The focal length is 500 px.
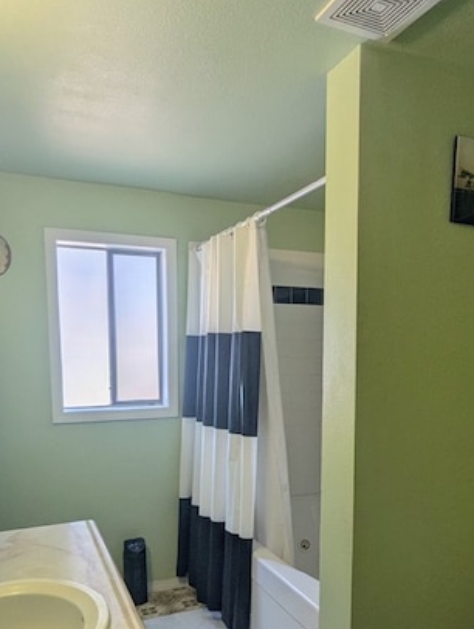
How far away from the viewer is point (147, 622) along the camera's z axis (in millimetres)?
2430

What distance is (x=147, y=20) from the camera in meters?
1.56

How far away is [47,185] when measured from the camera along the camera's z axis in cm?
284

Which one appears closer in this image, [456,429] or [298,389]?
[456,429]

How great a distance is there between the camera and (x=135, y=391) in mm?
3022

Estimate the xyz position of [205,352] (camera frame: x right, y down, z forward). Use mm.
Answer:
(-166, 243, 2787)

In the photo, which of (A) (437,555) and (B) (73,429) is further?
(B) (73,429)

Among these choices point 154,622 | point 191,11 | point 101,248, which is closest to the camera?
point 191,11

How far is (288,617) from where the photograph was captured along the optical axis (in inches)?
74.4

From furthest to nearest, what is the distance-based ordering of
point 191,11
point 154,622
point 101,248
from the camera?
point 101,248
point 154,622
point 191,11

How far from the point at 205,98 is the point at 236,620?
88.7 inches

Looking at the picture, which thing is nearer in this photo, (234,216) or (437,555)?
(437,555)

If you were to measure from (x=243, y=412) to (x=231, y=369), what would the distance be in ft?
0.78

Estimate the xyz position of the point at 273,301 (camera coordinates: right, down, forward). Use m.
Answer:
(0.20, -0.03, 2.64)

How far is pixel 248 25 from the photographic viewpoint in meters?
1.56

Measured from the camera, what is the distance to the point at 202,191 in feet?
9.98

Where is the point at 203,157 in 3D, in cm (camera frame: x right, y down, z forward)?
(-14, -69, 253)

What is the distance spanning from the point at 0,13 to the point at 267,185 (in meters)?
1.62

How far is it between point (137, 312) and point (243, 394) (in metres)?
1.00

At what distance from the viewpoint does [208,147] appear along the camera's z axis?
7.93 feet

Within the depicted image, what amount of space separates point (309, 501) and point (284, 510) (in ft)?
1.53

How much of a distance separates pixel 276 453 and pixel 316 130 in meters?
1.42

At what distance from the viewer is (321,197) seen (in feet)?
10.5
